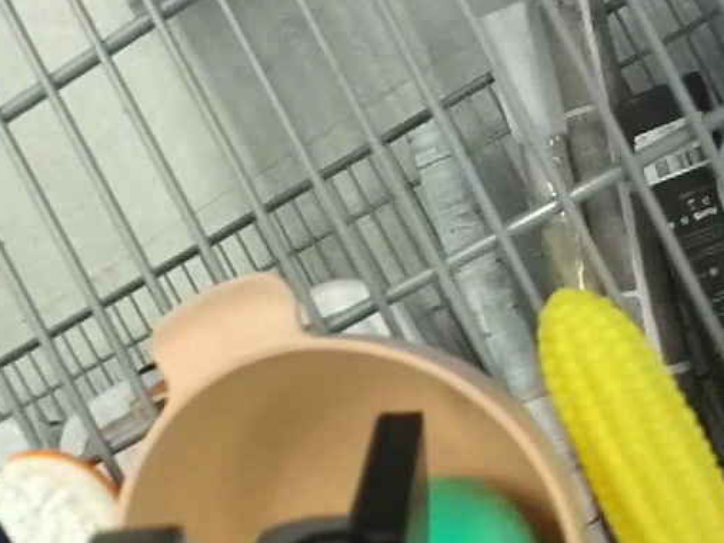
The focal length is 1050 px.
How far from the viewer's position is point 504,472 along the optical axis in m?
0.254

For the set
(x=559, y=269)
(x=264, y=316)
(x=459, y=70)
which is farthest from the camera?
(x=459, y=70)

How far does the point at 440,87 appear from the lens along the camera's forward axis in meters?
1.014

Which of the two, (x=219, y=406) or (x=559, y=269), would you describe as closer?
(x=219, y=406)

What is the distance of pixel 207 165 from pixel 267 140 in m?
0.067

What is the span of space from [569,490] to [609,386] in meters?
0.033

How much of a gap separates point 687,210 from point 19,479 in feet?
1.717

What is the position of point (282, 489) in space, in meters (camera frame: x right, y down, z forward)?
(-0.022, 0.061, 0.297)

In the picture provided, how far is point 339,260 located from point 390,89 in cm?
19.3

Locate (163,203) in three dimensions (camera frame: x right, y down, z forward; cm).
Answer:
(-19.5, -6.7, 110.9)

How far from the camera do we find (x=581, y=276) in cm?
82.2

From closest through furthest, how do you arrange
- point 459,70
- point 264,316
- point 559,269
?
point 264,316 → point 559,269 → point 459,70

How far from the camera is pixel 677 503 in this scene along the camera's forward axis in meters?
0.250

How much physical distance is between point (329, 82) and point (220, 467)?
79.9cm

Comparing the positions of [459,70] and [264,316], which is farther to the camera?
[459,70]

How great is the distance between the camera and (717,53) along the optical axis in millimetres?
841

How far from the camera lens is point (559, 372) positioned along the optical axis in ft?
0.857

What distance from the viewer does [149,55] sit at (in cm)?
110.5

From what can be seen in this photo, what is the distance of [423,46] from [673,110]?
0.335 m

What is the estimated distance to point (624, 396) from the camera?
253 mm

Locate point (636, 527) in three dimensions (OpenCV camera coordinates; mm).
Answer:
(69, 64, 253)

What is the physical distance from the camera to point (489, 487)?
0.258 metres
